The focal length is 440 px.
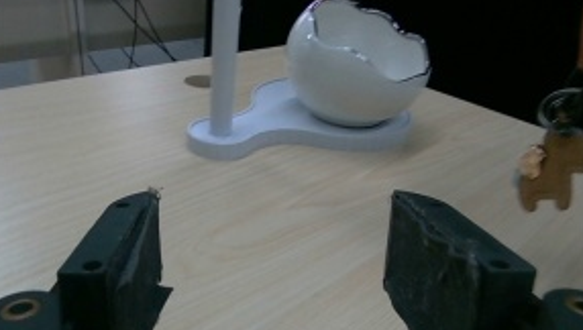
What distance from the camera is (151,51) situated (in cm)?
177.9

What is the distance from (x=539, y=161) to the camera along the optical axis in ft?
0.84

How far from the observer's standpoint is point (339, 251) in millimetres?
292

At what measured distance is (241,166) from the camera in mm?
368

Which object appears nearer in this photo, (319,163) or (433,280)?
(433,280)

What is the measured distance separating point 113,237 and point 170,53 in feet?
6.15

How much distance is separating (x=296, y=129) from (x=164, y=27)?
1.52 metres

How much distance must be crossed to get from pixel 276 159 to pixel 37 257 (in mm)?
206

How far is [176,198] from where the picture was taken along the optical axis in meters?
0.32

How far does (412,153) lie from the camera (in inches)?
17.00

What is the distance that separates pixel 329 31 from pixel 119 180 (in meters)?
0.25

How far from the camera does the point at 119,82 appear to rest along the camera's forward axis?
0.50 meters

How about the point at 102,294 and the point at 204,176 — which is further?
the point at 204,176

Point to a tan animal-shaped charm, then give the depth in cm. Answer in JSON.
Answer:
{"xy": [557, 172], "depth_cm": 25.5}

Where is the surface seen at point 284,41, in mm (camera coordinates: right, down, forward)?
(-29, -414, 1521)

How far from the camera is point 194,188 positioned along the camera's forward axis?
0.33 metres

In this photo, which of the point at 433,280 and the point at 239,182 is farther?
the point at 239,182

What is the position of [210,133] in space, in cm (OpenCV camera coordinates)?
(-7.1, -2.7, 38.1)
